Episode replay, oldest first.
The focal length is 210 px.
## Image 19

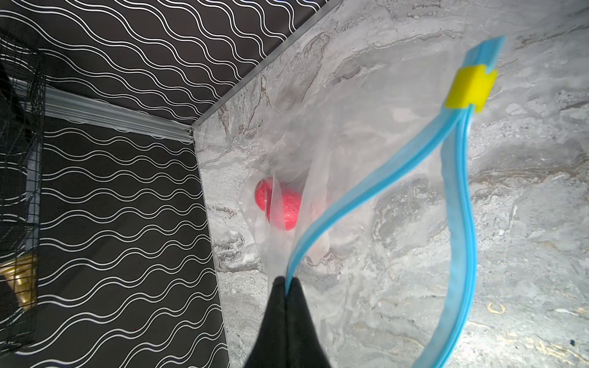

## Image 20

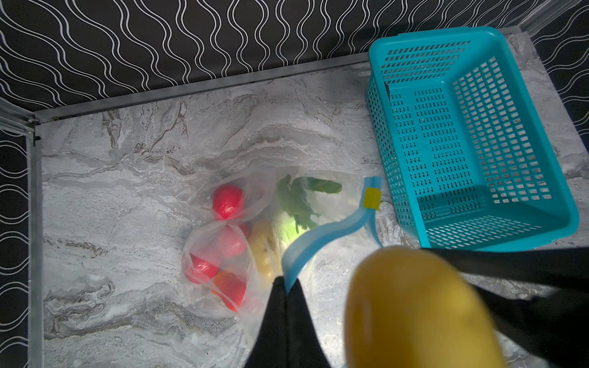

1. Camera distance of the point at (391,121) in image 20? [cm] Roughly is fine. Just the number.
32
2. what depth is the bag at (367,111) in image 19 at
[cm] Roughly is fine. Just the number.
32
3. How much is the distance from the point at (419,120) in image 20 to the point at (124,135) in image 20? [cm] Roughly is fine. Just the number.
60
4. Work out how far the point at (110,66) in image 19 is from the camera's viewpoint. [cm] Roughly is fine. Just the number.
39
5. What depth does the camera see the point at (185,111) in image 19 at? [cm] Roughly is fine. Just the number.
56
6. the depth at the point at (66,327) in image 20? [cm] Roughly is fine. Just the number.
33
